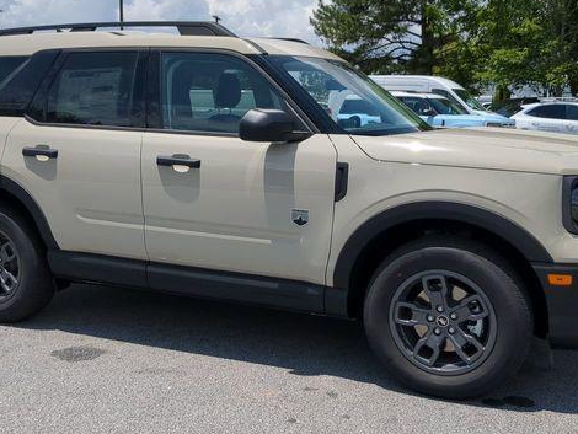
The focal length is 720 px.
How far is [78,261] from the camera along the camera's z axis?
4.47m

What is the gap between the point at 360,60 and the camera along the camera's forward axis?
3656cm

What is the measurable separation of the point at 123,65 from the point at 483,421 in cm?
283

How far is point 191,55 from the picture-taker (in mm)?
4201

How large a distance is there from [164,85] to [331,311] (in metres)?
1.64

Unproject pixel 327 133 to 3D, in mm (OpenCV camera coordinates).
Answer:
(204, -441, 3797)

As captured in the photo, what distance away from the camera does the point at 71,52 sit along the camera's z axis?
454cm

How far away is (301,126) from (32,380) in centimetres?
196

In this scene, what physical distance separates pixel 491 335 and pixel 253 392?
48.0 inches

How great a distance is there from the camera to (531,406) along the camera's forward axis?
3.59m

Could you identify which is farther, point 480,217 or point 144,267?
point 144,267

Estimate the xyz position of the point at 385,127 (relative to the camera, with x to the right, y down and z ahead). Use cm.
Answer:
(55, -51, 412)

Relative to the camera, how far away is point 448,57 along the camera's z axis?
1294 inches

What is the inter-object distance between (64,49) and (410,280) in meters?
2.63

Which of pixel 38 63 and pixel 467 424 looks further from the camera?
pixel 38 63

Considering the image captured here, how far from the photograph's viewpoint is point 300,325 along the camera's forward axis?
484cm

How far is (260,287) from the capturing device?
3.96m

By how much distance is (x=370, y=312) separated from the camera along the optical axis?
12.2ft

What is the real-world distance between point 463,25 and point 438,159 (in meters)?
28.0

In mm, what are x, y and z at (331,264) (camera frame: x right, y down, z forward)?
(221, 249, 3775)
